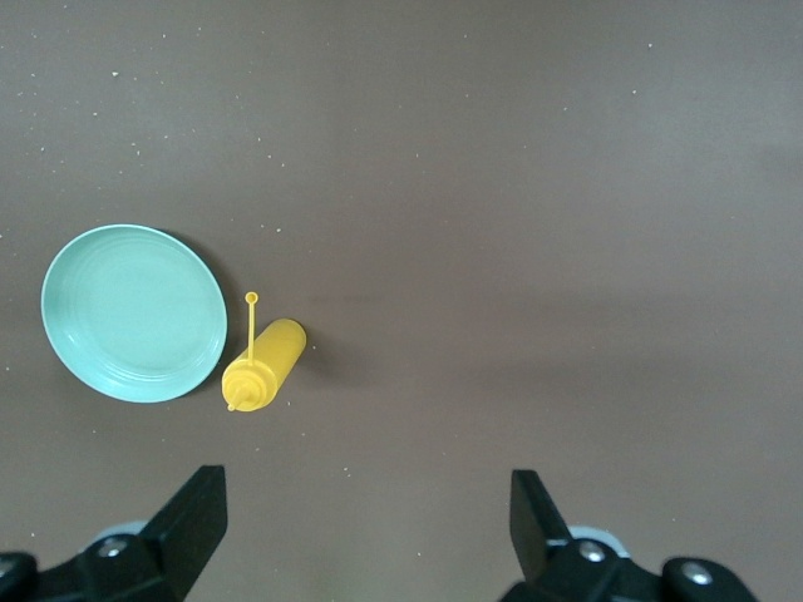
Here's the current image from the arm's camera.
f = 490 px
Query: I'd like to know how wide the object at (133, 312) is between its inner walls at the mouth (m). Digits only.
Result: 0.186
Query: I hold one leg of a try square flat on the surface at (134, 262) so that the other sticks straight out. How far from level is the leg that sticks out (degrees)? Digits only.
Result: 84
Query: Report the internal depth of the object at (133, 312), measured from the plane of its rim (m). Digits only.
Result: 0.019
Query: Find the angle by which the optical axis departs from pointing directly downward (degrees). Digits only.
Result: 12
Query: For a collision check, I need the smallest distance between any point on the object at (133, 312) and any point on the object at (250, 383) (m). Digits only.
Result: 0.030
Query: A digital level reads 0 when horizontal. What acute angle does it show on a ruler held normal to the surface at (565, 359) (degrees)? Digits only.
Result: 90
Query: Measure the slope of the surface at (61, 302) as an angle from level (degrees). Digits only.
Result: 36
